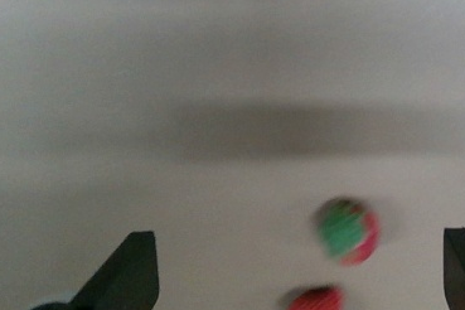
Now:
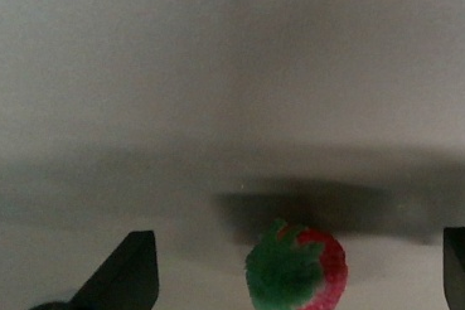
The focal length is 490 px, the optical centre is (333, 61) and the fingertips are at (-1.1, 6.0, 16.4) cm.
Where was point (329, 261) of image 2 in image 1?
[363, 224]
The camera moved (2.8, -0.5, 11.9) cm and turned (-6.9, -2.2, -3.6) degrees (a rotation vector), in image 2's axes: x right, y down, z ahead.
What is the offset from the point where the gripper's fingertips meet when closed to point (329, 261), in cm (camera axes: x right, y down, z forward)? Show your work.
Same point in image 1: (363, 224)
Lens distortion: small
With the camera's turn undone = (363, 224) rotated by (6.9, 2.2, 3.6) degrees = (372, 163)
Shift in y = 163 - 261 = -98 px
Pixels from centre = 163 - 61 = 102 px
Depth = (focal length * move down - pixels from centre * move ahead) / shift = (490 * (-0.5) - 102 * 11.9) / (-98) = (-245 - 1213.8) / (-98) = -1458.8 / (-98) = 14.9 cm
Right of the camera = (x - centre x) * depth / focal length = (329 - 333) * 14.9 / 490 = -0.1 cm
Down from the camera = (y - centre y) * depth / focal length = (261 - 61) * 14.9 / 490 = 6.1 cm
From the fingertips = (right, down, depth) - fingertips = (-0.1, 6.1, 14.9) - (-1.1, 6.0, 16.4) = (1.0, 0.1, -1.5) cm
Is that point where the fingertips would close? yes
